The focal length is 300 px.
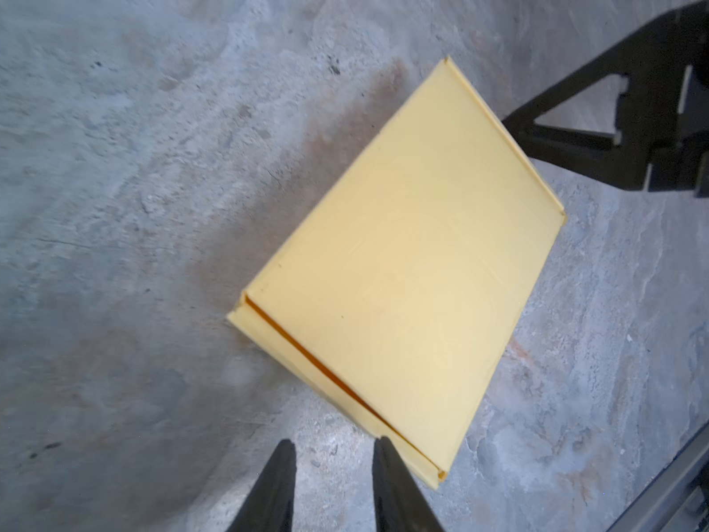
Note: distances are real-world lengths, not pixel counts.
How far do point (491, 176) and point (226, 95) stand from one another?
140 mm

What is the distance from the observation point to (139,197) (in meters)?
0.125

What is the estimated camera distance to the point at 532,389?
0.679 ft

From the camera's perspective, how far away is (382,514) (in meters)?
0.077

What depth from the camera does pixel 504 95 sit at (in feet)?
0.790

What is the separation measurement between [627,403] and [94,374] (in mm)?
356

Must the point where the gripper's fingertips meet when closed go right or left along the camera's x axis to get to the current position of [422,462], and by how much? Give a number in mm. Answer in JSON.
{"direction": "right", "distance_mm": 34}

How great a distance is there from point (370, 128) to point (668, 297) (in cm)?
32.1

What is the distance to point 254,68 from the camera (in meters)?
0.157

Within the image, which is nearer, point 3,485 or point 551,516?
point 3,485

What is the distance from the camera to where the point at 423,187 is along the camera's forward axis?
14.1cm

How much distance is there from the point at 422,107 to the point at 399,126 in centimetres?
1.8

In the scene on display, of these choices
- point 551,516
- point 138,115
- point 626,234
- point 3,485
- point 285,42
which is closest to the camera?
point 3,485

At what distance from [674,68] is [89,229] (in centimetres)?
25.4

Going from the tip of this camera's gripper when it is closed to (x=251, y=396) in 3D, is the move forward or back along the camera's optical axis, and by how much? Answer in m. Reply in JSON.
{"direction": "forward", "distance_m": 0.040}

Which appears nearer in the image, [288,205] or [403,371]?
[403,371]

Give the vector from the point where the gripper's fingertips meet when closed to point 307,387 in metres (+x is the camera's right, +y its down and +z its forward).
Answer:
(-0.016, 0.000, 0.051)

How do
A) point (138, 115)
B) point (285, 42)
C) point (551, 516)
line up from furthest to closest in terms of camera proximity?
point (551, 516) → point (285, 42) → point (138, 115)

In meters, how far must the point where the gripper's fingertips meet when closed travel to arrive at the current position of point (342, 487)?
0.069

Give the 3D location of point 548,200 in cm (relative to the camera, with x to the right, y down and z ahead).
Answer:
(10.8, -3.3, 17.7)

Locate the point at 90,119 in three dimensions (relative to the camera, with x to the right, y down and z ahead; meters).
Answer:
(-0.113, -0.058, 0.122)

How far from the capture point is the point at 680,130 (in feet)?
0.487

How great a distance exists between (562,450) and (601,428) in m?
0.046

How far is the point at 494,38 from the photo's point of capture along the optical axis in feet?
0.805

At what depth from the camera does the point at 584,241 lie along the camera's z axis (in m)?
0.256

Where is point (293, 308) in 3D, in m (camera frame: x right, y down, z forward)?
(-0.022, 0.014, 0.104)

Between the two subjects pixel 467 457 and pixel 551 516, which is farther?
pixel 551 516
